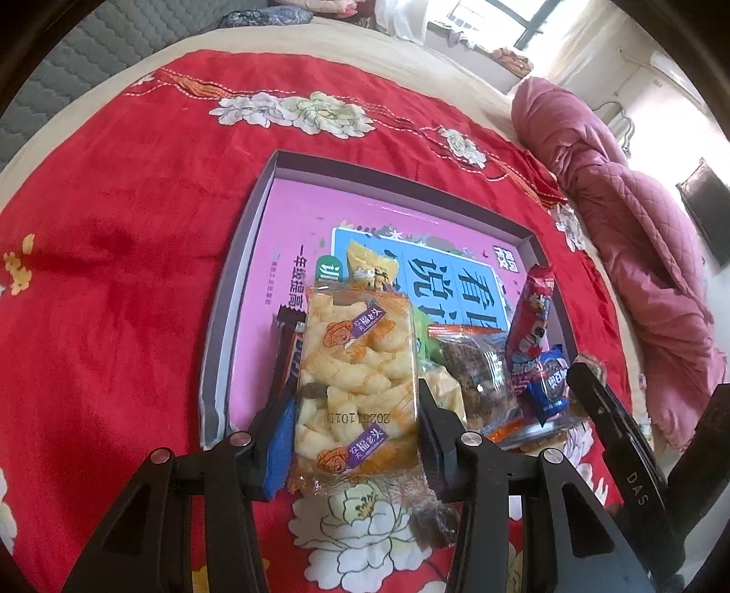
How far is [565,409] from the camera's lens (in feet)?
0.606

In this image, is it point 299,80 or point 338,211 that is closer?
point 338,211

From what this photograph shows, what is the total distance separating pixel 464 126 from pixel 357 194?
1.196 feet

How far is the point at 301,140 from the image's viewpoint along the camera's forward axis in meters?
0.260

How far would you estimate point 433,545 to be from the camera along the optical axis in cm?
13.2

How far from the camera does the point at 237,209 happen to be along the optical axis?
191mm

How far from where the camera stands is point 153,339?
13.4cm

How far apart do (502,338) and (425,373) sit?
8.0 centimetres

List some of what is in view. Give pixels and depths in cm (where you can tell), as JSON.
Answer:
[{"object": "brown bar", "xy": [290, 347], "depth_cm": 14.7}, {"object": "red flowered cloth", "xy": [114, 273]}, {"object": "shallow grey box", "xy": [237, 291], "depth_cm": 16.1}]

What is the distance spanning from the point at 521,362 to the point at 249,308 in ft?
0.624

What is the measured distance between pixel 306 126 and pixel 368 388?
0.306m

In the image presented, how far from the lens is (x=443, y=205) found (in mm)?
259

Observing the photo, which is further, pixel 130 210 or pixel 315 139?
pixel 315 139

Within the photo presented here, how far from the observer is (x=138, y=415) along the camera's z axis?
0.110m

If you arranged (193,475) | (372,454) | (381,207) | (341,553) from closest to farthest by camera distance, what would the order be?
(193,475) < (372,454) < (341,553) < (381,207)

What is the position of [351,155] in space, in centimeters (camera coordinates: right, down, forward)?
(-0.8, -17.0, 27.1)

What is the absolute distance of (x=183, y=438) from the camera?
0.117 metres

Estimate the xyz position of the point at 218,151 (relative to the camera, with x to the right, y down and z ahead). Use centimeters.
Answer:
(-13.3, -15.2, 21.0)
